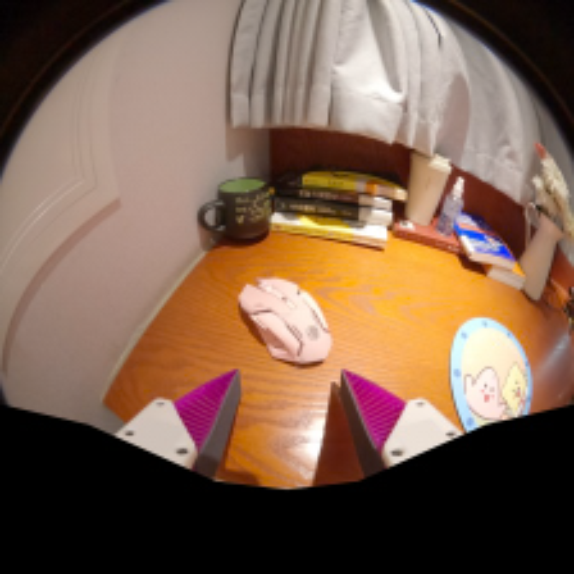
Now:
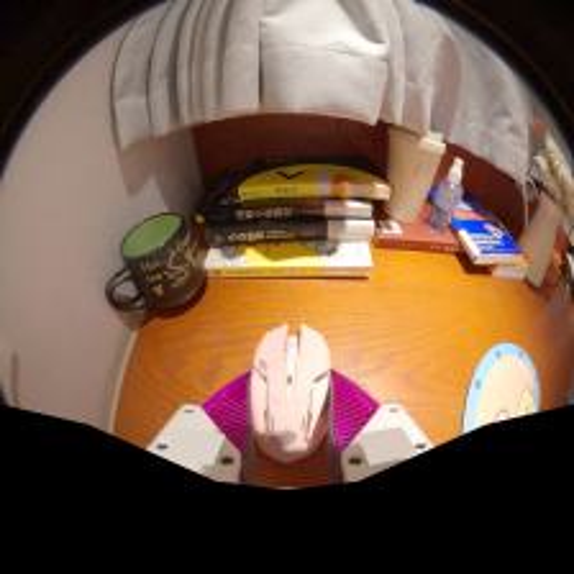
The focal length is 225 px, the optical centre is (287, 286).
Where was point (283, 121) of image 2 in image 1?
[338, 139]
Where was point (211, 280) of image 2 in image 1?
[272, 232]
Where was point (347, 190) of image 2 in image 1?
[376, 190]
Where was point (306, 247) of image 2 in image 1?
[343, 222]
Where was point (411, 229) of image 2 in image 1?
[422, 229]
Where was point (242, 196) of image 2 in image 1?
[304, 181]
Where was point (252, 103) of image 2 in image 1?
[324, 122]
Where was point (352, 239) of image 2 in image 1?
[375, 223]
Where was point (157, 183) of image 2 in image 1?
[243, 160]
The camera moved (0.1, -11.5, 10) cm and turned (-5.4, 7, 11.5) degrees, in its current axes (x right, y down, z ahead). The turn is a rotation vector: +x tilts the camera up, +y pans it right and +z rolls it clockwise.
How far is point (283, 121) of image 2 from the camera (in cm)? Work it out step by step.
Same point in image 1: (338, 139)
Lens distortion: too large to triangulate
Depth by eye ~ 31.3 cm
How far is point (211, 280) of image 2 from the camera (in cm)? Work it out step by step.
Same point in image 1: (272, 232)
Lens distortion: small
With the camera's turn undone = (272, 232) rotated by (5.4, -7, -11.5) degrees = (230, 215)
Parallax in y = 215 - 280 = -65 px
Pixels from centre = 215 - 286 = -71 px
Depth = (focal length * move down - pixels from centre * move ahead) / parallax = (225 * (-11.5) - (-71) * 10) / (-65) = (-2587.5 - (-710)) / (-65) = -1877.5 / (-65) = 28.9 cm
